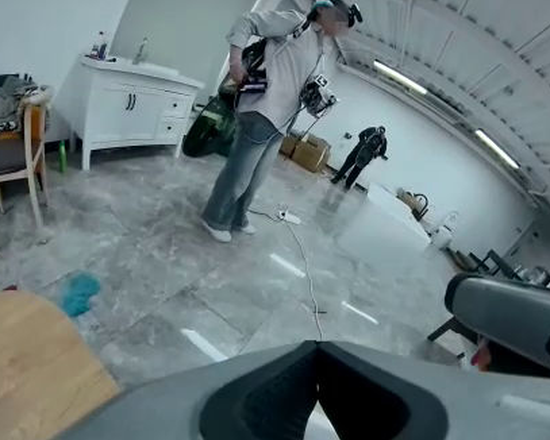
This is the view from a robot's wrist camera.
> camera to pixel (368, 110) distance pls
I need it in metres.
roughly 4.40 metres
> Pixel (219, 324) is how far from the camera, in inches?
roughly 34 inches
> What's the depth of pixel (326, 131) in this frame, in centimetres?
roughly 502 centimetres
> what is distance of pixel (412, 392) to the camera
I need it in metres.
roughly 0.05 metres
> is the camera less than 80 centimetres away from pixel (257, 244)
no
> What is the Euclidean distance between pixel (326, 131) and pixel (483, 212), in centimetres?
roughly 465 centimetres
